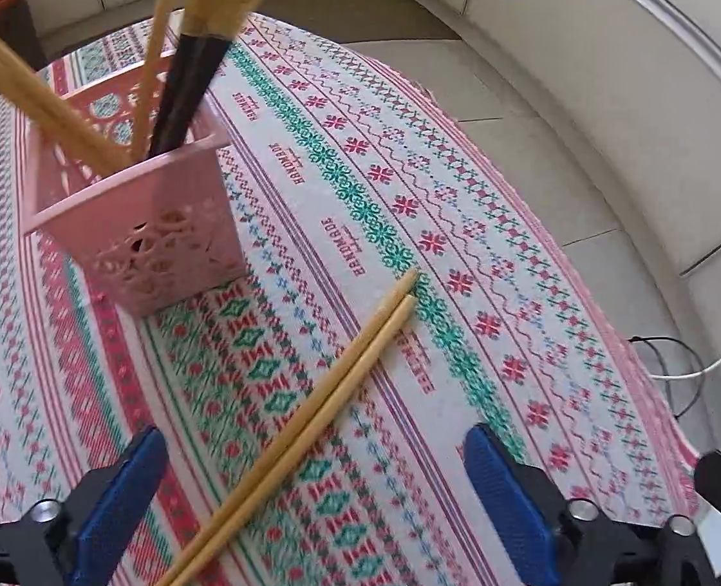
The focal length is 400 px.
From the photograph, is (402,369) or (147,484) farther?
(402,369)

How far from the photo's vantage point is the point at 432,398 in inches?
7.48

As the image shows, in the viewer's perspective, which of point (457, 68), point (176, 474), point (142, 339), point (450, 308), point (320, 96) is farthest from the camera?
point (457, 68)

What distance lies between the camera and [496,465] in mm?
90

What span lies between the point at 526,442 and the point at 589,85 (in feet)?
2.196

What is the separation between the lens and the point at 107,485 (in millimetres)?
72

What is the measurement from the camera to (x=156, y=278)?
16.5cm

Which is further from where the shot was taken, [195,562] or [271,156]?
[271,156]

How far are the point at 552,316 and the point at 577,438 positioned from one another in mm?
73

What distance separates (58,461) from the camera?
0.145 m

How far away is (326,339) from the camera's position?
195 millimetres

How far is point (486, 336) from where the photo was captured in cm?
20.8

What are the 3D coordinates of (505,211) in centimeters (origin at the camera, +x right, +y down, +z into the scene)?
(9.7, -5.5, 24.8)

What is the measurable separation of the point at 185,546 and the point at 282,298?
13.3 cm

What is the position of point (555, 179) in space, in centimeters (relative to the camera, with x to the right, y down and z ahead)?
(36.7, -21.4, 65.8)

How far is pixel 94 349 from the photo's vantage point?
174mm

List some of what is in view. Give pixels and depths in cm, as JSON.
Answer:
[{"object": "patterned tablecloth", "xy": [448, 263], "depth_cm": 22.4}, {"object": "pink perforated holder", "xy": [145, 225], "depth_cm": 13.1}]

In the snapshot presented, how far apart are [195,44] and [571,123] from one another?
784mm
